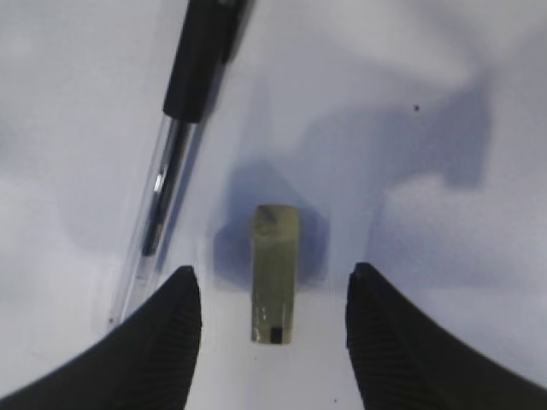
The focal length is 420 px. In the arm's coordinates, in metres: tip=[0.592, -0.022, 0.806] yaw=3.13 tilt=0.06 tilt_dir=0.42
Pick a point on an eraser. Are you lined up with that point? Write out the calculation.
Eraser: pixel (273, 272)
Going straight down, the gripper lands at: (271, 276)
Error right in the picture ~ 0.001 m
Error up in the picture ~ 0.009 m
Picture right, in the arm's axes = (cos(yaw), sin(yaw)) = (cos(3.13), sin(3.13)) = (-1.000, 0.012)
Picture up, in the arm's axes = (-sin(yaw), cos(yaw)) = (-0.012, -1.000)
Move = error right * picture right + error up * picture up = 0.001 * (-1.000, 0.012) + 0.009 * (-0.012, -1.000) = (-0.001, -0.009) m
Target = tip + move = (0.592, -0.022) + (-0.001, -0.009) = (0.591, -0.031) m
Length of the move = sqrt((-0.001)**2 + (-0.009)**2) = 0.009 m
Lined up (within 0.02 m)? 0.009 < 0.02, so yes
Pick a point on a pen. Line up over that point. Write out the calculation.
Pen: pixel (175, 154)
Going straight down, the gripper lands at: (271, 276)
Error right in the picture ~ -0.027 m
Error up in the picture ~ 0.034 m
Picture right, in the arm's axes = (cos(yaw), sin(yaw)) = (cos(3.13), sin(3.13)) = (-1.000, 0.012)
Picture up, in the arm's axes = (-sin(yaw), cos(yaw)) = (-0.012, -1.000)
Move = error right * picture right + error up * picture up = -0.027 * (-1.000, 0.012) + 0.034 * (-0.012, -1.000) = (0.027, -0.034) m
Target = tip + move = (0.592, -0.022) + (0.027, -0.034) = (0.619, -0.056) m
Length of the move = sqrt(0.027**2 + (-0.034)**2) = 0.043 m
Already lined up (within 0.02 m)? 0.043 >= 0.02, so no
